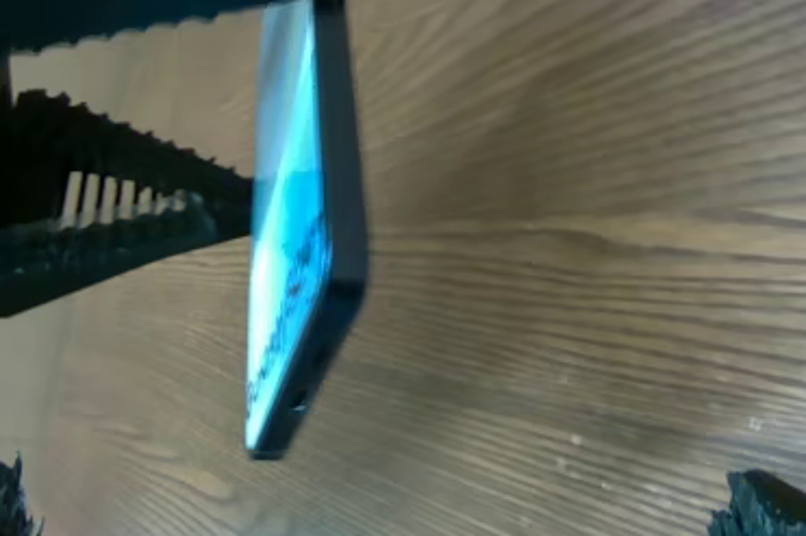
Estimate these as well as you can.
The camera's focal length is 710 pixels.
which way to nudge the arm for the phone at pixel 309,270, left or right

Left

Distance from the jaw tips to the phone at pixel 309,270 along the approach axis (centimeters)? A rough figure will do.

~3 cm

